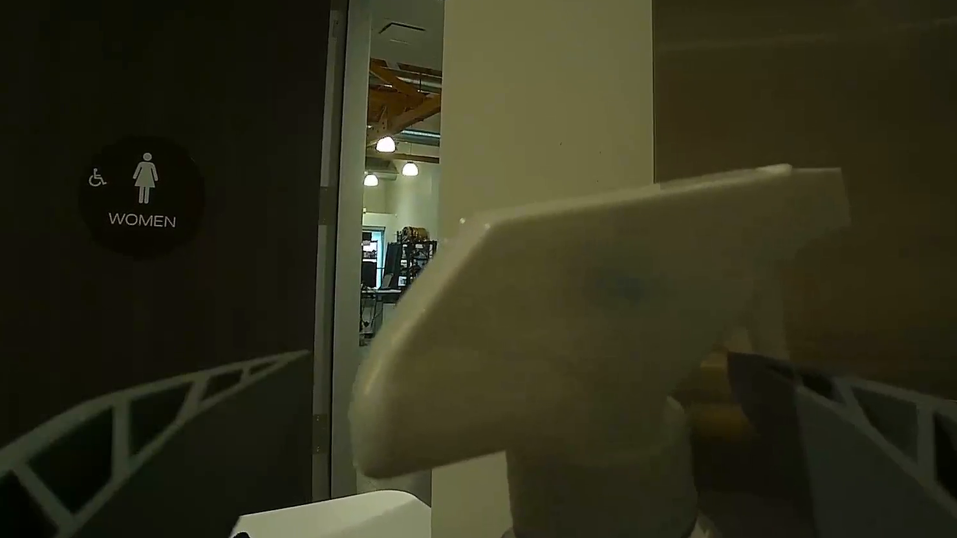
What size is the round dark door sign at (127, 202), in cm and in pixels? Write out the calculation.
Actual size ≈ 29.7 cm
Endpoints: (84, 221), (199, 171)
Size in the image = √((199 − 84)² + (221 − 171)²) = 125 px
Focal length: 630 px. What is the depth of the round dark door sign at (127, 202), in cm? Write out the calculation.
Distance from the camera = focal length × actual size ÷ size in the image = 630 × 29.7 ÷ 125 = 149.7 cm
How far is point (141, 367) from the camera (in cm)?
146.4
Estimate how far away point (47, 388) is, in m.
1.340
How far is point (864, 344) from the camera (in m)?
0.158
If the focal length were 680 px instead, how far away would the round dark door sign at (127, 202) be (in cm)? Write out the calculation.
Distance from the camera = focal length × actual size ÷ size in the image = 680 × 29.7 ÷ 125 = 161.6 cm
